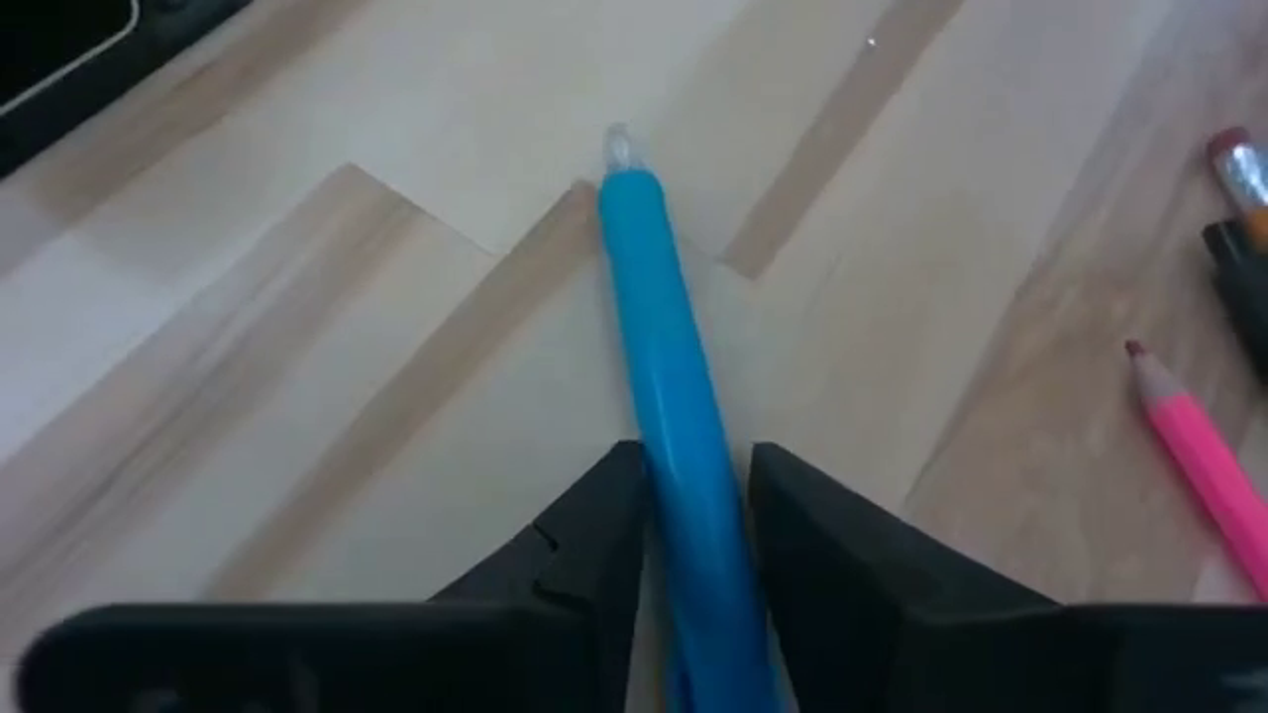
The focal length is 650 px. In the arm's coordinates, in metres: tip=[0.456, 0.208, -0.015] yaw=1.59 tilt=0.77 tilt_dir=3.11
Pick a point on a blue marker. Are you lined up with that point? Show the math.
Blue marker: pixel (670, 399)
Going straight down, the gripper lands at: (699, 472)
Offset right in the picture ≈ -0.006 m
Offset up in the picture ≈ 0.006 m
Picture right, in the arm's axes = (cos(yaw), sin(yaw)) = (cos(1.59), sin(1.59)) = (-0.019, 1.000)
Picture up, in the arm's axes = (-sin(yaw), cos(yaw)) = (-1.000, -0.019)
Move = offset right * picture right + offset up * picture up = -0.006 * (-0.019, 1.000) + 0.006 * (-1.000, -0.019) = (-0.006, -0.006) m
Goal = tip + move = (0.456, 0.208) + (-0.006, -0.006) = (0.450, 0.202) m
Length of the move = sqrt((-0.006)^2 + (-0.006)^2) = 0.008 m
Lined up (within 0.02 m)? 0.008 < 0.02, so yes
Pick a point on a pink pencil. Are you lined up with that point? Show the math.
Pink pencil: pixel (1211, 466)
Going straight down, the gripper lands at: (699, 472)
Offset right in the picture ≈ 0.080 m
Offset up in the picture ≈ -0.002 m
Picture right, in the arm's axes = (cos(yaw), sin(yaw)) = (cos(1.59), sin(1.59)) = (-0.019, 1.000)
Picture up, in the arm's axes = (-sin(yaw), cos(yaw)) = (-1.000, -0.019)
Move = offset right * picture right + offset up * picture up = 0.080 * (-0.019, 1.000) + (-0.002) * (-1.000, -0.019) = (0.000, 0.080) m
Goal = tip + move = (0.456, 0.208) + (0.000, 0.080) = (0.456, 0.288) m
Length of the move = sqrt(0.000^2 + 0.080^2) = 0.080 m
Lined up (within 0.02 m)? 0.080 >= 0.02, so no
